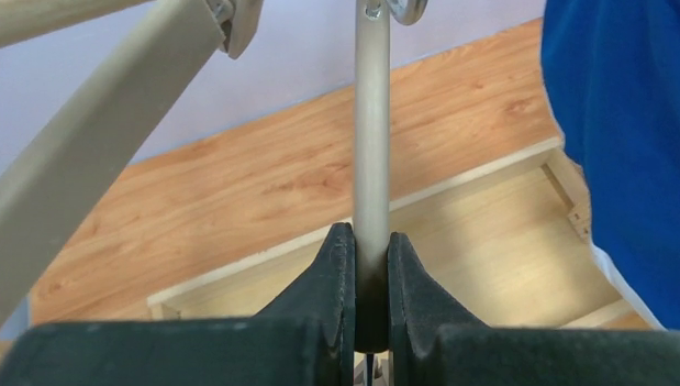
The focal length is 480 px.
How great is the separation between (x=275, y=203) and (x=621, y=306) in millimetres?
459

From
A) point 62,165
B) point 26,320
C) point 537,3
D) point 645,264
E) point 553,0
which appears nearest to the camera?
point 62,165

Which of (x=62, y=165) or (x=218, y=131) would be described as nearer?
(x=62, y=165)

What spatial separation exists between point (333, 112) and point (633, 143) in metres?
0.508

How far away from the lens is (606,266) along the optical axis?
1.156 ft

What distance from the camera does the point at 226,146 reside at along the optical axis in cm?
74.0

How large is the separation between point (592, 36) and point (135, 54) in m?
0.287

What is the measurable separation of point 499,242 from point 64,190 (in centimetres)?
54.9

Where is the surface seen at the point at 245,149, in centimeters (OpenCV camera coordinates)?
(-14.2, -6.7, 73.4)

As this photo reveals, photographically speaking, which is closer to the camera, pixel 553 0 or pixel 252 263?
pixel 553 0

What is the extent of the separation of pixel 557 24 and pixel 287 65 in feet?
1.364

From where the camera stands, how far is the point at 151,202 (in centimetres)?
71.1

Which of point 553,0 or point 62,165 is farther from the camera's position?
point 553,0

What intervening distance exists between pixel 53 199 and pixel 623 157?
0.315 meters

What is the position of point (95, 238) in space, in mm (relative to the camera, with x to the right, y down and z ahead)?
(-343, 63, 697)

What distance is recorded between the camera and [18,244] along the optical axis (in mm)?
148

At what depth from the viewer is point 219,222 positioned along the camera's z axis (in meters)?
0.684

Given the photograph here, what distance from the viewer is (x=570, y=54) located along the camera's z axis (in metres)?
0.338

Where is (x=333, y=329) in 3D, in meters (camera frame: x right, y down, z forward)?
(-0.001, 0.021, 0.074)

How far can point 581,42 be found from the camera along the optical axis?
1.060 ft

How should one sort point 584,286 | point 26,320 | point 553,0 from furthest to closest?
point 26,320 > point 584,286 > point 553,0

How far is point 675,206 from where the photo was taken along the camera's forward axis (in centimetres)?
26.6

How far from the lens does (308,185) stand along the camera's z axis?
0.694 metres
